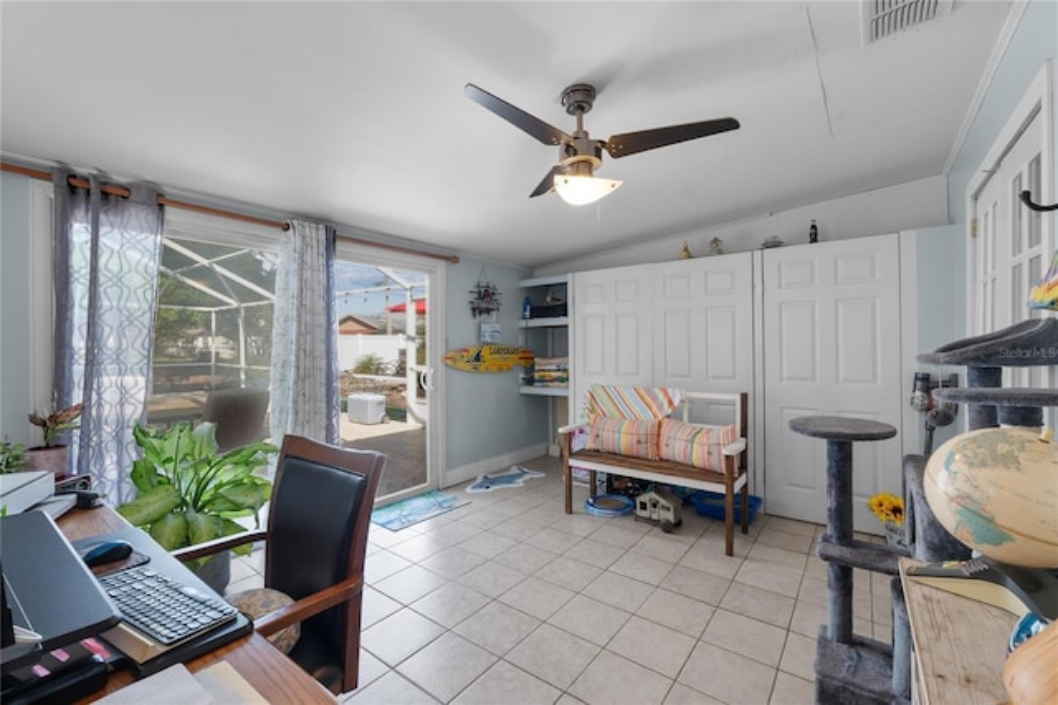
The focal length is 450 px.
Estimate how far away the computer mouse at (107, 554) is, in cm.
103.5
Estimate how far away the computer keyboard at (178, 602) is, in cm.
83.6
